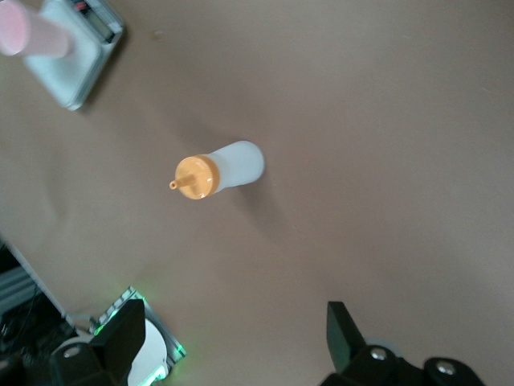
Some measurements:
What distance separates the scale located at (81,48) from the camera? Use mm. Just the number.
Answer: 548
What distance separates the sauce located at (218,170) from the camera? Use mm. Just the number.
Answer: 391
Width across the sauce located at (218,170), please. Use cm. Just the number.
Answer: 5.2
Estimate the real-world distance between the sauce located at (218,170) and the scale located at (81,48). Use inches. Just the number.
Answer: 15.1
